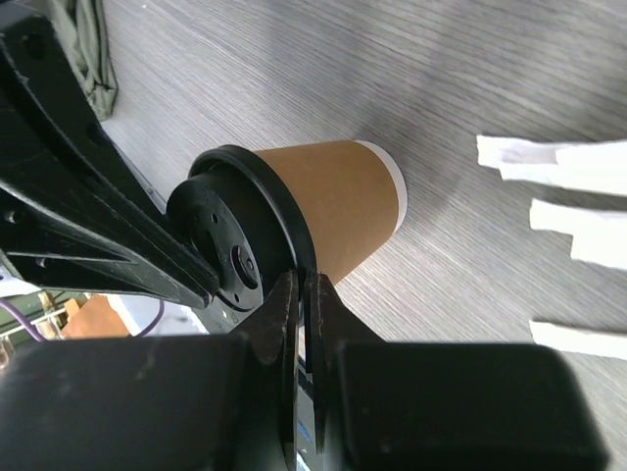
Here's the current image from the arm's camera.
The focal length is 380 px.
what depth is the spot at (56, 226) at ~15.1 cm.
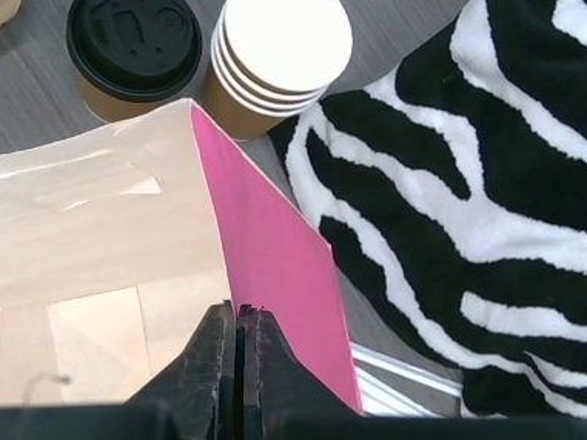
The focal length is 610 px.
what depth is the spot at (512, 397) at ~49.3 cm.
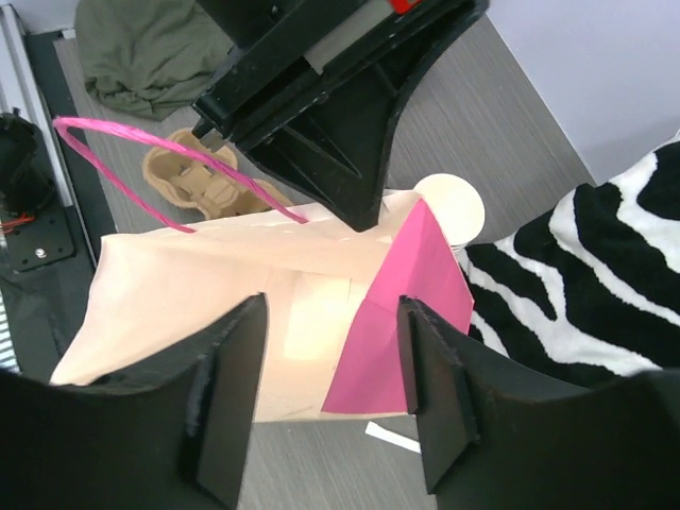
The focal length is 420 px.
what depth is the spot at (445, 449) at ~9.1 cm.
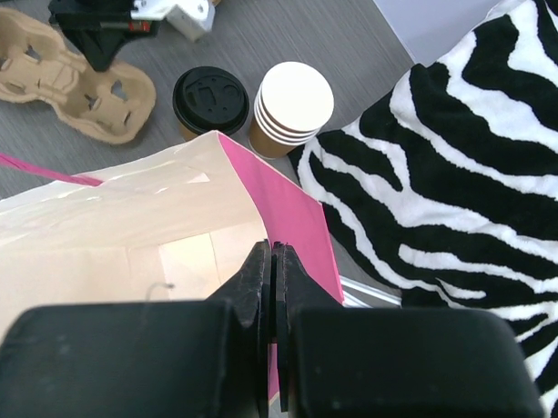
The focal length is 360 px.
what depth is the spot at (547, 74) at ~40.5 cm.
